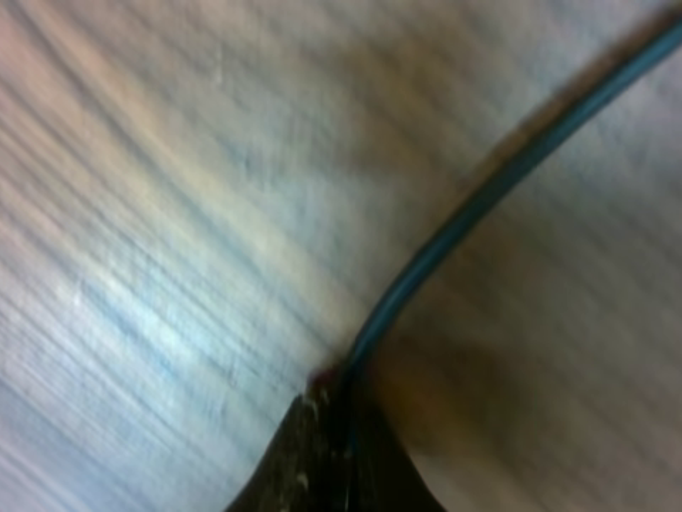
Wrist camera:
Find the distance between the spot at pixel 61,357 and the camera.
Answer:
10.5 cm.
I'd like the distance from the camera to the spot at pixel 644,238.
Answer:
8.2 cm.
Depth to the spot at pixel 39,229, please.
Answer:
9.8 cm.
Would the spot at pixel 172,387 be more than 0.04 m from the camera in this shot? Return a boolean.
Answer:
True
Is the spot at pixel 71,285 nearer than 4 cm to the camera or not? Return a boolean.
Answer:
False
